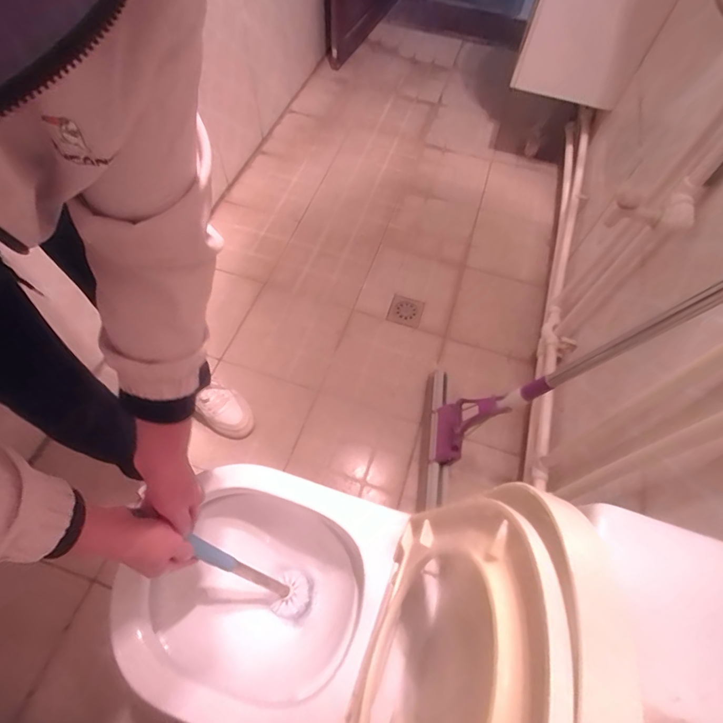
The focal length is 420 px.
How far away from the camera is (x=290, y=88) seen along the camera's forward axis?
5.846ft

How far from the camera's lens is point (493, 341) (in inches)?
50.90

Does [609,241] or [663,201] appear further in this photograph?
[609,241]

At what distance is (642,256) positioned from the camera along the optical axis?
0.926m

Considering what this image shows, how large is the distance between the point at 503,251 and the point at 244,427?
1.081 m

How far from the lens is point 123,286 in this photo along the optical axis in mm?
351

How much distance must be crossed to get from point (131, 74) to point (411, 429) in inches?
40.37

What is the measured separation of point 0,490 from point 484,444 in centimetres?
98.8

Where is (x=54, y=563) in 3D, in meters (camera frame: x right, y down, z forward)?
(-0.713, 0.470, 0.977)

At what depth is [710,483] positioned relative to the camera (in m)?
0.531

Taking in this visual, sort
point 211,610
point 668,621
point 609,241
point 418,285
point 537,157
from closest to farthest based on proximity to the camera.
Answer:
1. point 668,621
2. point 211,610
3. point 609,241
4. point 418,285
5. point 537,157

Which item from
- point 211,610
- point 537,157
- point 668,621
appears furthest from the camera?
point 537,157

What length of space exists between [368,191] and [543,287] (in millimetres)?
745

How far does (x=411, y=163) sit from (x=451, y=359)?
35.46 inches

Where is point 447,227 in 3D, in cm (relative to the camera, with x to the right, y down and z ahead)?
(29.9, -46.7, 146.0)

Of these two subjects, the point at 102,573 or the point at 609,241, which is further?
the point at 609,241

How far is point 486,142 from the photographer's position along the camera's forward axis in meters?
1.708

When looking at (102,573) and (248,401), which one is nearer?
(102,573)

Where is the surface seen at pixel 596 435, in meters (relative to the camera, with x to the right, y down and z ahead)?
(0.461, 0.145, 0.824)

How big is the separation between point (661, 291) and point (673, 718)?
34.37 inches

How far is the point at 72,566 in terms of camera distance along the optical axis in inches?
38.31

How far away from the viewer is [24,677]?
0.894 metres

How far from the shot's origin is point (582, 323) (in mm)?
1124
